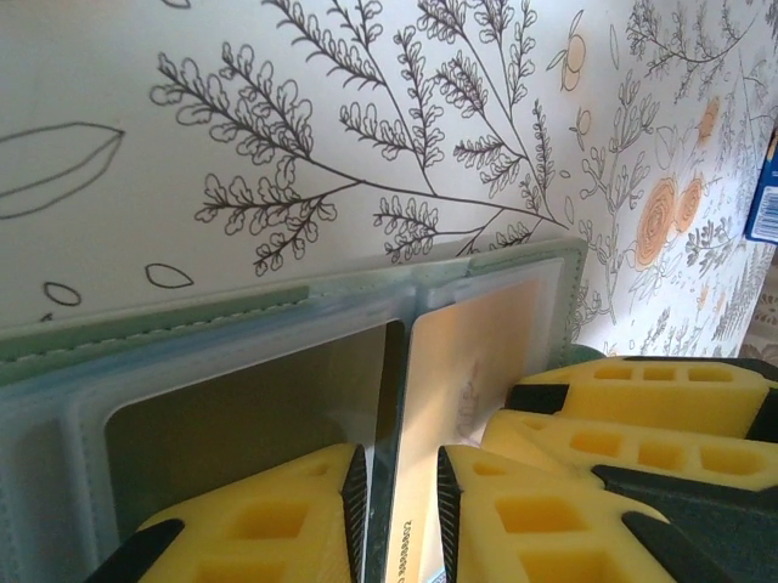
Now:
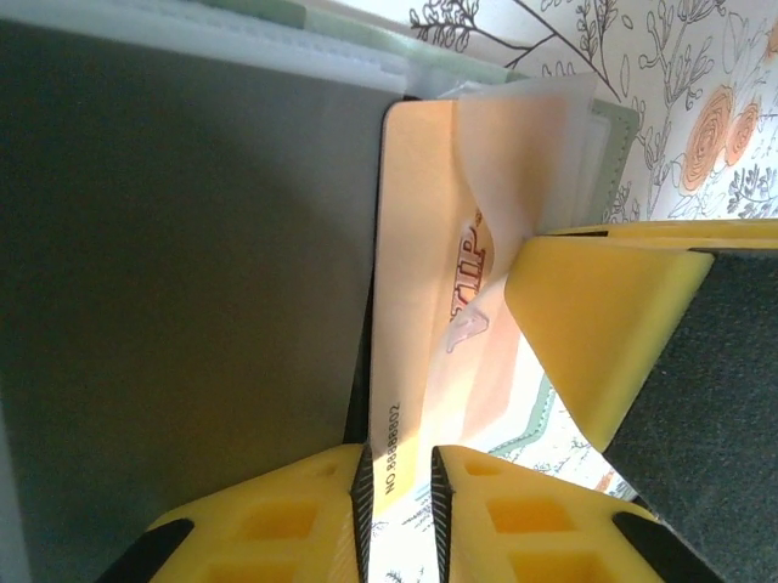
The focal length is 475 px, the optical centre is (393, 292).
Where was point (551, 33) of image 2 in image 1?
[500, 209]
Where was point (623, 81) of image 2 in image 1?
[568, 215]
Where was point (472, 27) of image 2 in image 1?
[434, 233]
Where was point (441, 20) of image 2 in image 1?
[409, 239]
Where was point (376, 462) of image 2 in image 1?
[388, 566]
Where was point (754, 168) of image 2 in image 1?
[707, 224]
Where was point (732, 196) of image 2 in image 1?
[690, 252]
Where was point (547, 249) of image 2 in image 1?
moved
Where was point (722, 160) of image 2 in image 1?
[674, 231]
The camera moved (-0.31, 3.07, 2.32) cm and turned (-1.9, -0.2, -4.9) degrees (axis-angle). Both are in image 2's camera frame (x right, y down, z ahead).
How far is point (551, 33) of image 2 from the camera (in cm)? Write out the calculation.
In image 1: (500, 209)
Lens distortion: small
Corrected for the turn = (500, 209) rotated by (1.9, 0.2, 4.9) degrees = (510, 202)
Shift in y = 202 − 33 = 169 px
Pixels from centre = 202 − 292 = -90 px
Depth = (focal length × move down − pixels from centre × move ahead) ÷ shift = (475 × 3.07 − (-90) × 2.32) ÷ 169 = (1458.25 − (-208.8)) ÷ 169 = 1667.05 ÷ 169 = 9.9 cm
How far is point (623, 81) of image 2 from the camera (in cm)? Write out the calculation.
In image 1: (568, 215)
Lens distortion: small
Corrected for the turn = (568, 215) rotated by (1.9, 0.2, 4.9) degrees = (577, 214)
Shift in y = 214 − 81 = 133 px
Pixels from centre = 214 − 292 = -78 px
Depth = (focal length × move down − pixels from centre × move ahead) ÷ shift = (475 × 3.07 − (-78) × 2.32) ÷ 133 = (1458.25 − (-180.96)) ÷ 133 = 1639.21 ÷ 133 = 12.3 cm
